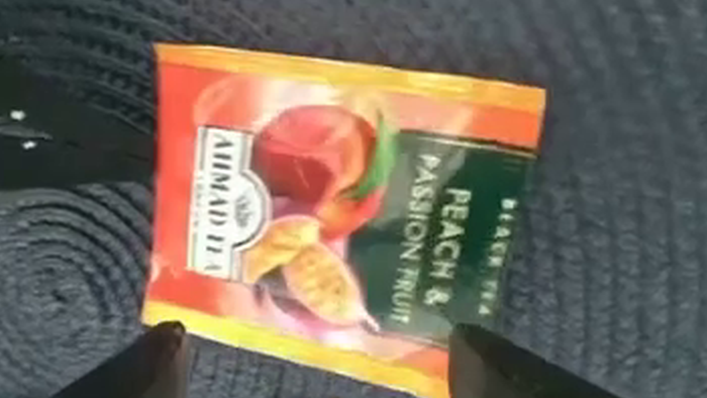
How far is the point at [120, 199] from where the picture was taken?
14.6 centimetres
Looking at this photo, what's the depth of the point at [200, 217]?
13.9 centimetres
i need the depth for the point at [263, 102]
13.0 centimetres
